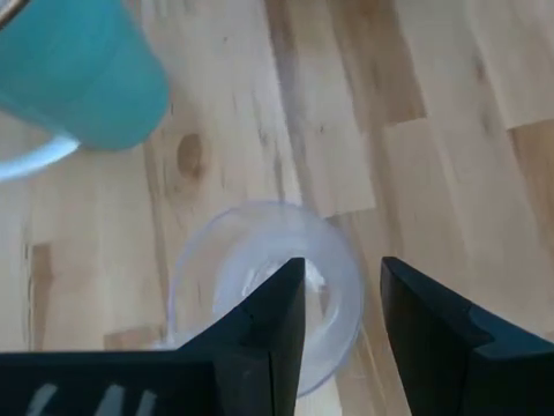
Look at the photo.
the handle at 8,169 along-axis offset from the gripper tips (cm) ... 9
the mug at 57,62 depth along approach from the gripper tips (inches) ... 3
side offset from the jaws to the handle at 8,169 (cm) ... 17 to the left
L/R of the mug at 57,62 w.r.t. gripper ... left
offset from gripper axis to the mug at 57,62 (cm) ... 12 to the left, 6 up
